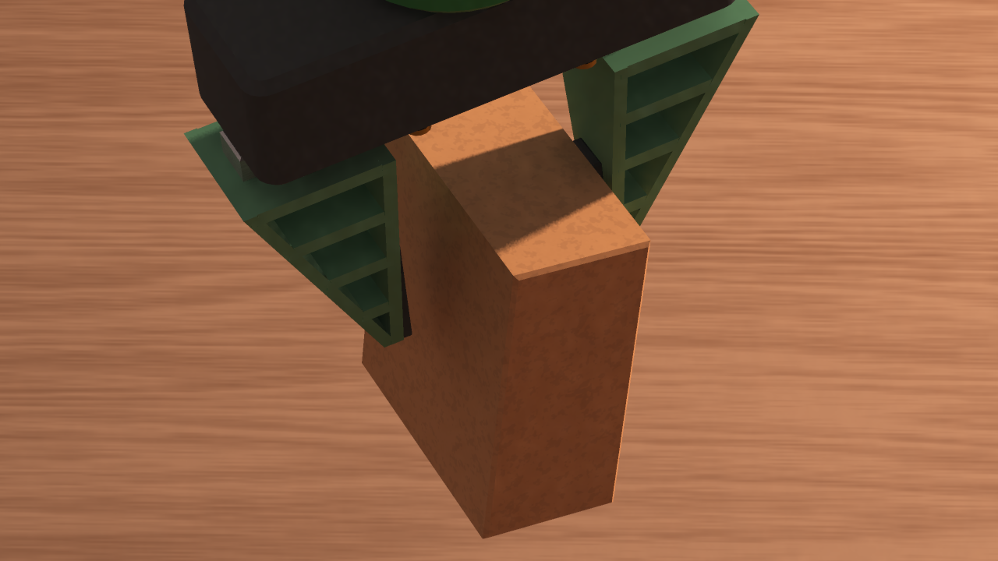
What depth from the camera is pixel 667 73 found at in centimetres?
78.1

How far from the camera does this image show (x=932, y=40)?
1.068 metres

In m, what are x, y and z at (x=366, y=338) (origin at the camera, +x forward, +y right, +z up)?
(0.837, -0.027, -0.012)

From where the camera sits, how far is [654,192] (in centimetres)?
79.8

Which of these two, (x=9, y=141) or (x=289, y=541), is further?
(x=9, y=141)

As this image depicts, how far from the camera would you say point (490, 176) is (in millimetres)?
784

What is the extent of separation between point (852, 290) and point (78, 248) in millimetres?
192

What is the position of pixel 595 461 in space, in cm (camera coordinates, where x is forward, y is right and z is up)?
(80.5, 1.9, -3.5)

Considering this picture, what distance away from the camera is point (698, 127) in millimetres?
1048

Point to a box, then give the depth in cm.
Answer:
[513,314], 76.8 cm

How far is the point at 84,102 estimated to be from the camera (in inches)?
41.44

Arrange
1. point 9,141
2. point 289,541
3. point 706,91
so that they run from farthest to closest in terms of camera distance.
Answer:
point 9,141 → point 289,541 → point 706,91

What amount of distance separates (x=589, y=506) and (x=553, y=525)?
158mm

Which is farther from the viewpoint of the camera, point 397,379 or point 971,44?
point 971,44

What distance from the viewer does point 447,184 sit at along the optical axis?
781 millimetres

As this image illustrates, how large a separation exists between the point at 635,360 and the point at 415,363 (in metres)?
0.192

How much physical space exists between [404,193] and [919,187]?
0.874 feet

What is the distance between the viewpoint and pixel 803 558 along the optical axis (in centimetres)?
96.5
